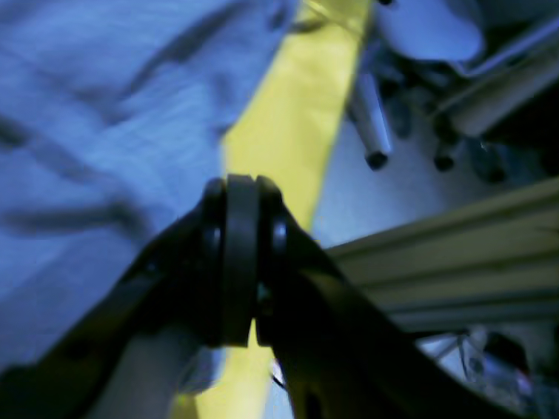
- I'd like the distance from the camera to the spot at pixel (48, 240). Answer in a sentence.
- That's 0.153 metres.
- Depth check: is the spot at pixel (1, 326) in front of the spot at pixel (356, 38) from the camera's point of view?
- yes
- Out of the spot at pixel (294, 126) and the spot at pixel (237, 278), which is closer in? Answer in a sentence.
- The nearer one is the spot at pixel (237, 278).
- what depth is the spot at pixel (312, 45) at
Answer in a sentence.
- It's about 0.321 metres away.
